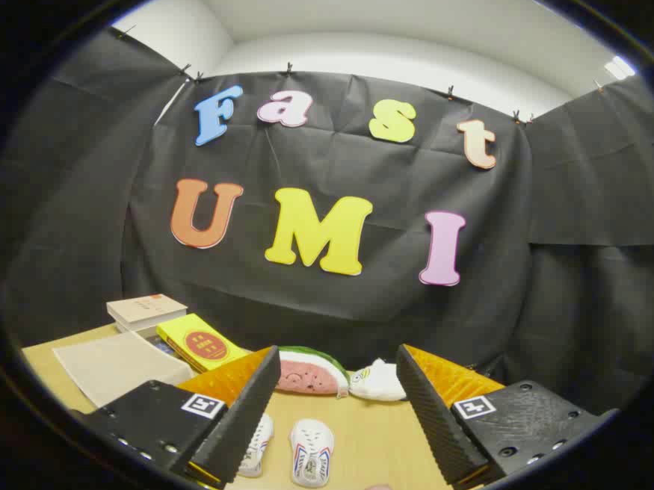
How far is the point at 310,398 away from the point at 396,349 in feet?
1.410

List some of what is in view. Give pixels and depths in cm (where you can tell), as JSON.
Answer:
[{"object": "wooden table", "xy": [371, 432]}, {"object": "yellow book", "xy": [200, 342], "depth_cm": 58.7}, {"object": "watermelon-slice plush", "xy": [311, 372], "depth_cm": 53.4}, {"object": "white plush", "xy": [380, 382], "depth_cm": 50.4}, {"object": "beige flat sheet", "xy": [112, 367]}]

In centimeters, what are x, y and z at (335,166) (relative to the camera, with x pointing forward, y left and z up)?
(87.8, -3.0, 34.2)

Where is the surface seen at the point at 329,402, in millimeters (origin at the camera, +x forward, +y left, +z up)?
(506, 4, -478)

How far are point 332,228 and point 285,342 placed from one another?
20.86 inches

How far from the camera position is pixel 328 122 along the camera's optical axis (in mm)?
897

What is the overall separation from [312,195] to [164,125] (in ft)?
3.231

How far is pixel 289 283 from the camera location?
34.17 inches

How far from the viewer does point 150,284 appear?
0.895m

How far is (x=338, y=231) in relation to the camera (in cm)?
86.5

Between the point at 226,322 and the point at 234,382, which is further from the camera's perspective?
the point at 226,322

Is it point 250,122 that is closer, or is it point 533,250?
point 533,250

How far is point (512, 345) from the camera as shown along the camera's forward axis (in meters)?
0.712

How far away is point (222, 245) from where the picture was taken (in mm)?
910

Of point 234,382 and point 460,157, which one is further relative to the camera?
point 460,157

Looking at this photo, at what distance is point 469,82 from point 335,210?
1.170 m

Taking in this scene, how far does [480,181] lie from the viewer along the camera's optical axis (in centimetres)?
81.4

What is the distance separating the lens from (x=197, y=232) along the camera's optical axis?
0.924 meters
